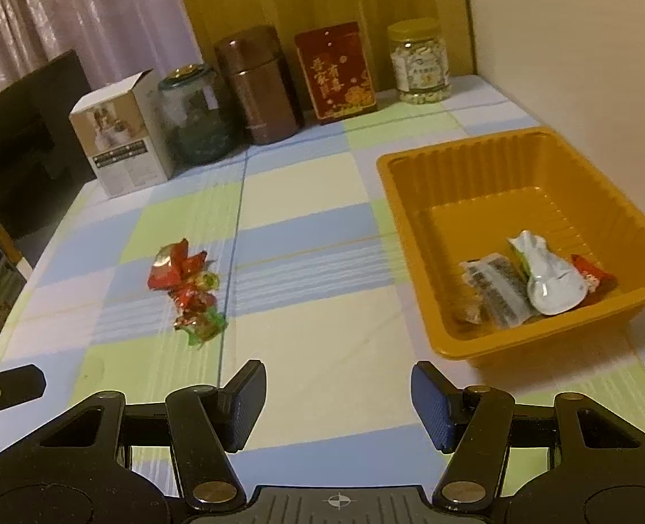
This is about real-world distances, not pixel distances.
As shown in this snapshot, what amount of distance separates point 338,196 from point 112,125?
0.409 m

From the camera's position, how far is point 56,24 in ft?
4.059

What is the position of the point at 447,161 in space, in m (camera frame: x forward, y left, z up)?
(0.440, -0.135, 0.110)

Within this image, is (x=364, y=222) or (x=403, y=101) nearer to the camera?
(x=364, y=222)

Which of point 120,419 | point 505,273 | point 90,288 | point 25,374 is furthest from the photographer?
point 90,288

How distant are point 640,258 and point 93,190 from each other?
2.931ft

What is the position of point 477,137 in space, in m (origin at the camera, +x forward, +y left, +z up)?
(0.434, -0.170, 0.138)

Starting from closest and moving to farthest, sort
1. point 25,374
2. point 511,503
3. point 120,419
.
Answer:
point 511,503 → point 120,419 → point 25,374

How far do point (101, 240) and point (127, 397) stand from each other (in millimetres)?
334

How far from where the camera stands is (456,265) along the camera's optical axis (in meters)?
0.388

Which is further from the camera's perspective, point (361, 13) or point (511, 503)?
point (361, 13)

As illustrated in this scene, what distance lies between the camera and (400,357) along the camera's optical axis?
0.333 metres

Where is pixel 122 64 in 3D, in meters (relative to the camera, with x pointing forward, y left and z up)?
(1.387, 0.774, 0.761)

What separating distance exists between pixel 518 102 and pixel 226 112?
492 mm

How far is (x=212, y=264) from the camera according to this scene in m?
0.495

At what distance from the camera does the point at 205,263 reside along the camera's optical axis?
499 millimetres

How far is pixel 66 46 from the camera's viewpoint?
4.312 feet

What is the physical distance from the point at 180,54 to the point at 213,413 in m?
1.622

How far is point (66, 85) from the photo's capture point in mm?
864

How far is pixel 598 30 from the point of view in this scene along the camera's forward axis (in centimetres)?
34.5

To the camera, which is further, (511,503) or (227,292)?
(227,292)

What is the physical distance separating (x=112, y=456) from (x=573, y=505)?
0.076 metres

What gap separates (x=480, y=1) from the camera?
61.7cm
